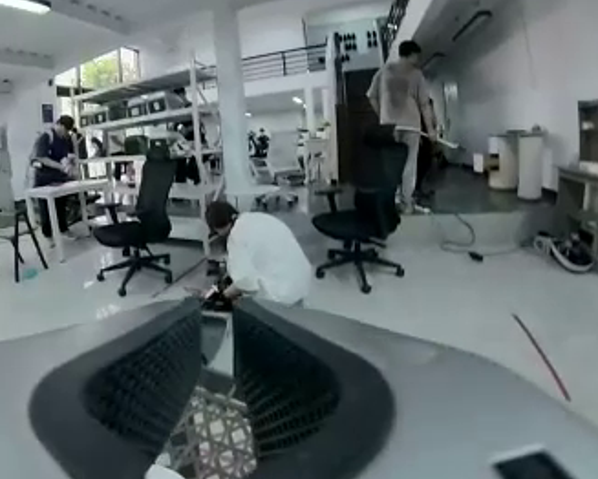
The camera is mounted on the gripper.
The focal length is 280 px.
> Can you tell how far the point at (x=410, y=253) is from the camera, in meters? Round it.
2.67 meters
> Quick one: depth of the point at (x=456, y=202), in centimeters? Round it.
316 centimeters
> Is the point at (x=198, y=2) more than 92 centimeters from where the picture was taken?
Yes
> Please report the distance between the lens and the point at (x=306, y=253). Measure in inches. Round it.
107 inches
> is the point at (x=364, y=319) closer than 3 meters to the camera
Yes
